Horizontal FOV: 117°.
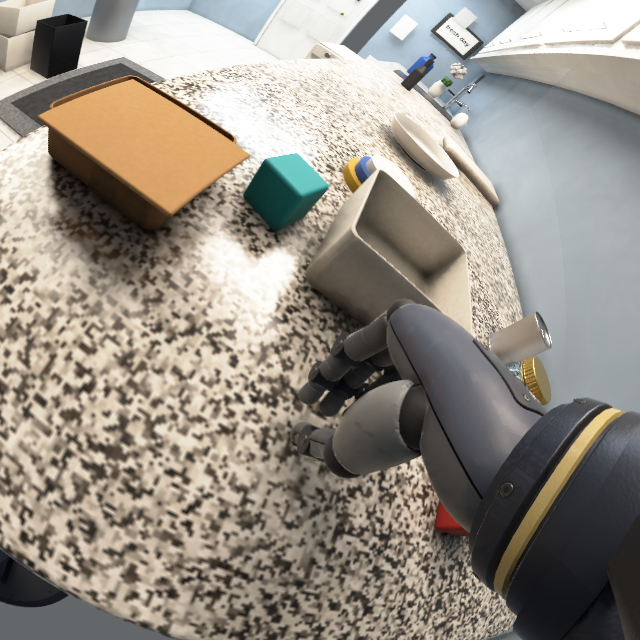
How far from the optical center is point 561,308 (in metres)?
0.55

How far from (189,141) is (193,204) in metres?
0.06

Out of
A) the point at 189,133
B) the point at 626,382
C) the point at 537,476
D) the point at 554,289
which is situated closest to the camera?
the point at 537,476

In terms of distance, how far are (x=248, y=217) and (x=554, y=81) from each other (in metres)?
1.88

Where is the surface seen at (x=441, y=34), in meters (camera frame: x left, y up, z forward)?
(-1.440, 3.384, 2.401)

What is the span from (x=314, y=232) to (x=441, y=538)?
1.074 feet

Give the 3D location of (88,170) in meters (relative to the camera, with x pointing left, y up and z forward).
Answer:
(0.170, 0.110, 0.167)

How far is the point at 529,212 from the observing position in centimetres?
81.7

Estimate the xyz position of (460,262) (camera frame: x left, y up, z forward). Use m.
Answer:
(-0.169, 0.069, 0.346)

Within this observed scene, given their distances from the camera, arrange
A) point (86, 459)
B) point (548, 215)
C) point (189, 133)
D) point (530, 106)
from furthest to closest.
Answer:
point (530, 106) > point (548, 215) > point (189, 133) > point (86, 459)

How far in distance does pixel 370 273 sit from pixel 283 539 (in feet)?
0.66

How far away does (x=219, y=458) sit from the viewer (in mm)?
167

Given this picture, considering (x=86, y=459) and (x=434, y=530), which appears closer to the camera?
(x=86, y=459)

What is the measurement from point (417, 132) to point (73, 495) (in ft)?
3.03

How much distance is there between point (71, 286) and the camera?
153 mm

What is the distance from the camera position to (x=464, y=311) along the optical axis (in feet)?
0.95

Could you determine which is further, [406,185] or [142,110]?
[406,185]

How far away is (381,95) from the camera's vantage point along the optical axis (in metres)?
0.88

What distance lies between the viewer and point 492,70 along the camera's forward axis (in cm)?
212.9

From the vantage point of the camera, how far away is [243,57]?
2606mm

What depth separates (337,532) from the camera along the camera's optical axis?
0.18 metres

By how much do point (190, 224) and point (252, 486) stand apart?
19.6cm

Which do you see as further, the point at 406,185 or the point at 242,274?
the point at 406,185
